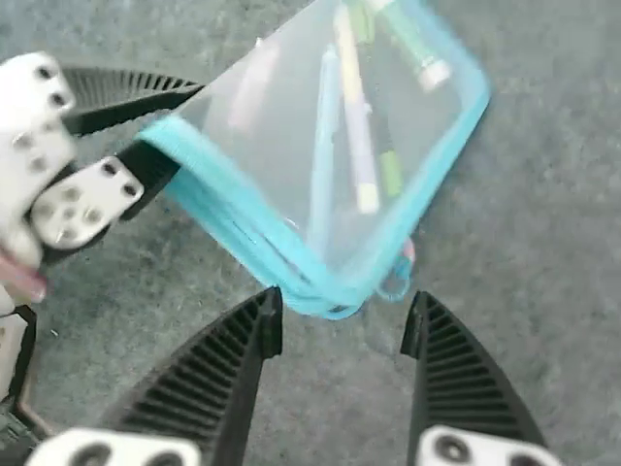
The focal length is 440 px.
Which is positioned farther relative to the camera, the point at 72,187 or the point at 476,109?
the point at 476,109

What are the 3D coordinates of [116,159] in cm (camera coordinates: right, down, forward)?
(-8.1, -3.0, 17.7)

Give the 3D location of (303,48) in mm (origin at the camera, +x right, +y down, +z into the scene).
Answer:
(-10, -117, 276)

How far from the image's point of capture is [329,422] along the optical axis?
29.9 centimetres

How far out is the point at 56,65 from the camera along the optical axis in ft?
0.573

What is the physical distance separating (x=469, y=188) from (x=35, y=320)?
30.5cm

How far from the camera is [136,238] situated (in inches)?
11.46

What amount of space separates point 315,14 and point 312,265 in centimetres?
18.1

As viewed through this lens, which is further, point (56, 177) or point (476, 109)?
point (476, 109)

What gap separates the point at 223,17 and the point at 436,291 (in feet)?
0.799

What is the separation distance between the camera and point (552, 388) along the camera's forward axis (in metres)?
0.312

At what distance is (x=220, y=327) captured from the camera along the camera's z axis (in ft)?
0.367

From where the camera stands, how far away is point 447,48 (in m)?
0.310

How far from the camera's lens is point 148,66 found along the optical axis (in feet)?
0.986

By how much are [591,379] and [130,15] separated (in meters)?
0.411

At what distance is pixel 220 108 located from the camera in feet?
0.723

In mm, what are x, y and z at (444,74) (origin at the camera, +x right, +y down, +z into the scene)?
(89, -112, 310)

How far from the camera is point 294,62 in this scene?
10.56 inches

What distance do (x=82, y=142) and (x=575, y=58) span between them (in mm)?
352

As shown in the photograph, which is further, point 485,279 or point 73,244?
point 485,279

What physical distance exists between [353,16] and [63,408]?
323mm
